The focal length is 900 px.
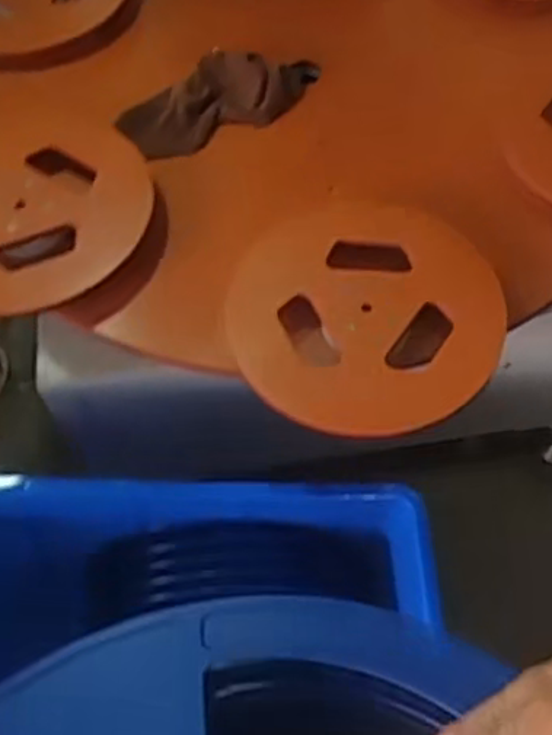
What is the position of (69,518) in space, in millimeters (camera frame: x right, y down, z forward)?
(-206, 151, 940)

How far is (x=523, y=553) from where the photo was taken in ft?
4.304

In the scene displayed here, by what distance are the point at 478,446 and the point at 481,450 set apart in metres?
0.010

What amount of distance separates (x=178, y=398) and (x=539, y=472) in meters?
0.579

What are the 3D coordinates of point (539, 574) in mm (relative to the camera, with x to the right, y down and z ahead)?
(387, 303, 1309)

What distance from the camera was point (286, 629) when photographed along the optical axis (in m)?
0.400

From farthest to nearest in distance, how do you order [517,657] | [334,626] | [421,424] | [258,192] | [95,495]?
1. [517,657]
2. [258,192]
3. [95,495]
4. [421,424]
5. [334,626]

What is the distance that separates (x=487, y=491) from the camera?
51.52 inches

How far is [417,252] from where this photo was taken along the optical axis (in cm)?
92.7

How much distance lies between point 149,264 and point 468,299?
340 millimetres

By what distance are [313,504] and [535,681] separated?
0.607m

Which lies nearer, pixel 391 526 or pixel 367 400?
pixel 367 400

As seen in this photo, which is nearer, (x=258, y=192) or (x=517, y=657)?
(x=258, y=192)

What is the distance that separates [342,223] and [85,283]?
26.8cm

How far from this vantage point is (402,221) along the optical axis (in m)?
0.951

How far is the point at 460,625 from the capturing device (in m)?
1.291

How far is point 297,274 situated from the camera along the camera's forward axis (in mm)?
885

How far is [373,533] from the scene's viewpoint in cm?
95.5

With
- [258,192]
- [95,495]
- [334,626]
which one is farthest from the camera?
[258,192]

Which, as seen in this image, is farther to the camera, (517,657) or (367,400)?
(517,657)

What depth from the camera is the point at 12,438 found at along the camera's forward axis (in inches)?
56.96

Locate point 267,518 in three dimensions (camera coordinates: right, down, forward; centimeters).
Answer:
(-0.8, 15.7, 95.4)

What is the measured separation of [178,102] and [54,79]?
0.174 m
